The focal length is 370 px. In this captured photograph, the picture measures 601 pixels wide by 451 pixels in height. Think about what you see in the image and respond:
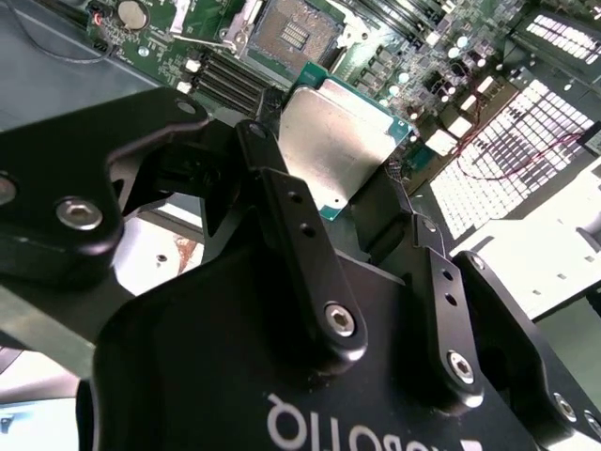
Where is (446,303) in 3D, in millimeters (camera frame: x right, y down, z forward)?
(36, 20, 91)

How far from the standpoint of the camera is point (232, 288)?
0.07 meters

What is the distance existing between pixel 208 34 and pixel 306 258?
0.898ft

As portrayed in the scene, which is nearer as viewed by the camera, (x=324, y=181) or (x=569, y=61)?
(x=324, y=181)

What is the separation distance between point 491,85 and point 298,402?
317 millimetres

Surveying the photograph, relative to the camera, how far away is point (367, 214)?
0.15m

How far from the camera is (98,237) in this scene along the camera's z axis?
64 mm

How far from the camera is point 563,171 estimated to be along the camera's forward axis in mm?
210

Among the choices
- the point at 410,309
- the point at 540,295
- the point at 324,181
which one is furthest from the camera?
the point at 540,295

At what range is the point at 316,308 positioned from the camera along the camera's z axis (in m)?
0.07

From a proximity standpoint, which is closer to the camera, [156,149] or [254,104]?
[156,149]

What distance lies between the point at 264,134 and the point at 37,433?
0.32 meters

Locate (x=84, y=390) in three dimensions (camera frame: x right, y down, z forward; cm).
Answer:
(-3.8, 2.9, 6.5)

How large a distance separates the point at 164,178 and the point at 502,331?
4.21 inches

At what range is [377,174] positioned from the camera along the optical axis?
157 millimetres

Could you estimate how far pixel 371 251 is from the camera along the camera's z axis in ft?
0.47

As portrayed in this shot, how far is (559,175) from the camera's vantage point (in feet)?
0.70

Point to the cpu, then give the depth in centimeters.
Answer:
[343, 141], 14.8 centimeters
